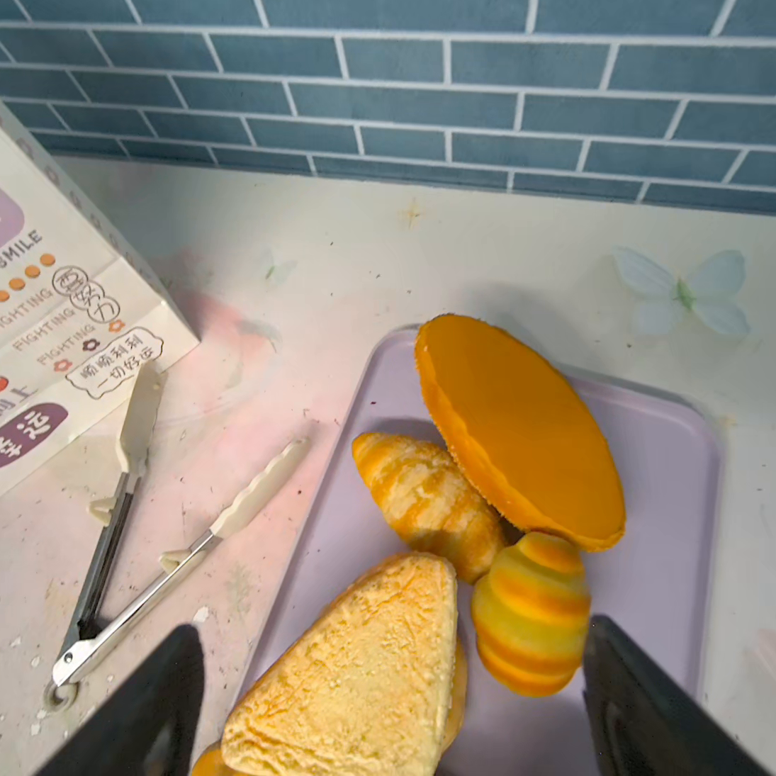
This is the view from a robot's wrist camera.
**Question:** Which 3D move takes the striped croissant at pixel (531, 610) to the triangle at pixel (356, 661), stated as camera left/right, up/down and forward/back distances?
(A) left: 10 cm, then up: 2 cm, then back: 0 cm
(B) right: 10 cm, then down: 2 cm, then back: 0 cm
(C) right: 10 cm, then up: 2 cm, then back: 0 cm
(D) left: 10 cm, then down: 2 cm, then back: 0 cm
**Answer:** (D)

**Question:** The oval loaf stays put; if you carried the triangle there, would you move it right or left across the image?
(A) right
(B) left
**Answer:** (A)

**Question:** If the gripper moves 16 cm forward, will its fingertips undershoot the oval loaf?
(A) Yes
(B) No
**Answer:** (A)

